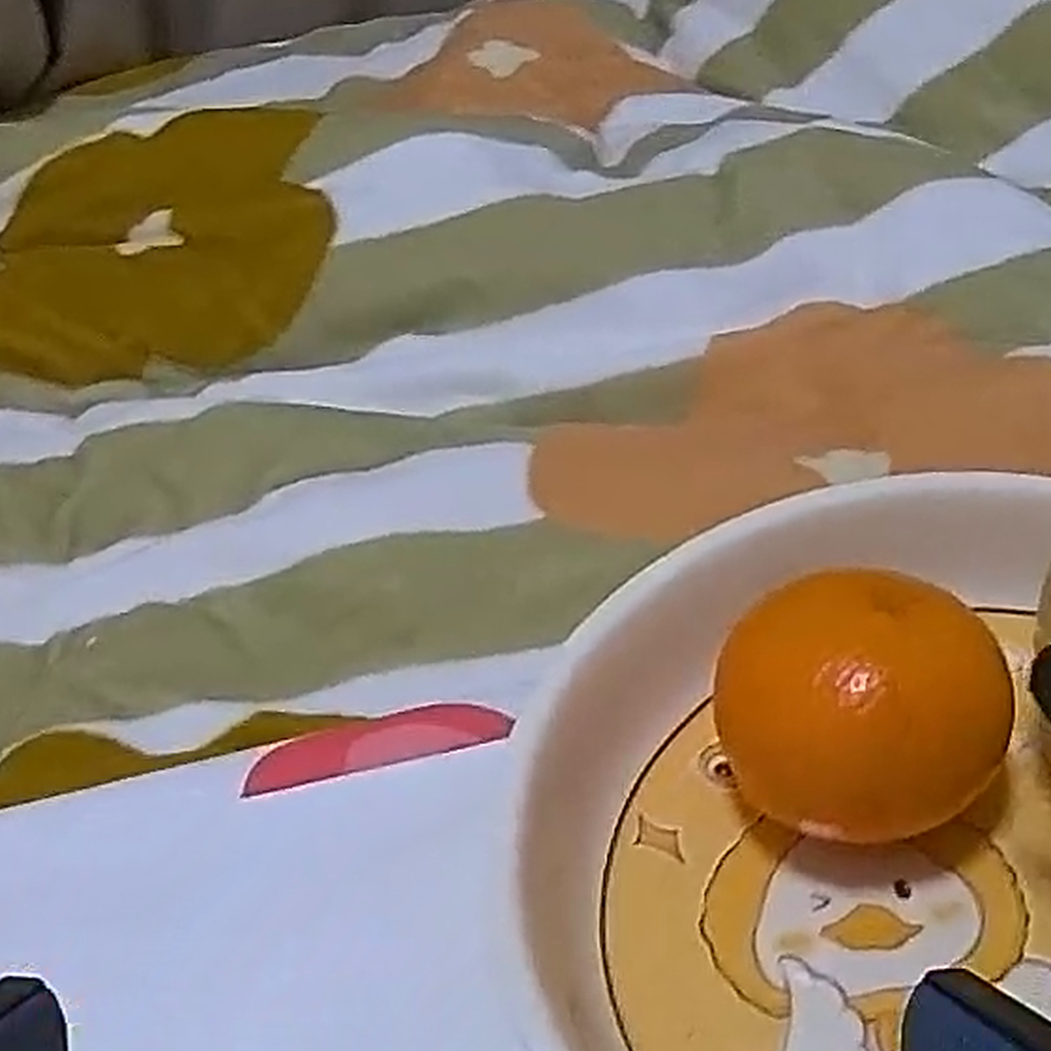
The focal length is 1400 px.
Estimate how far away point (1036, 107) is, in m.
0.860
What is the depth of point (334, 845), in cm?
30.3
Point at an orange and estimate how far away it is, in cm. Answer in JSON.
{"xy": [860, 697], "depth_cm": 25.1}
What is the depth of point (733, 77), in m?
0.978
